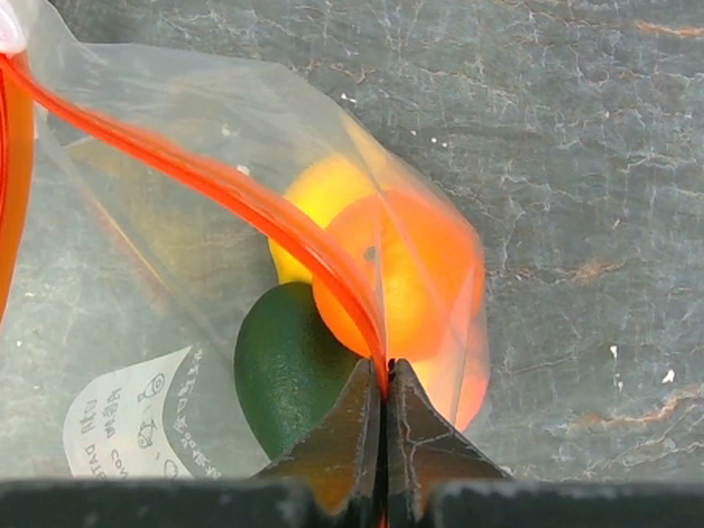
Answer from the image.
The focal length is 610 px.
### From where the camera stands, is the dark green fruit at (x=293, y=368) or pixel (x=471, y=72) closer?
dark green fruit at (x=293, y=368)

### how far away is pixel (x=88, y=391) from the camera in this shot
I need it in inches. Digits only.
13.6

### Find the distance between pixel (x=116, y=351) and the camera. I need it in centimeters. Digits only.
34.9

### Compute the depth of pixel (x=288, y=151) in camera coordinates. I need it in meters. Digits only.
0.358

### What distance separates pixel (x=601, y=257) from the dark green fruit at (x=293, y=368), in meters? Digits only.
0.232

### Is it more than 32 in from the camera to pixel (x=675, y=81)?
no

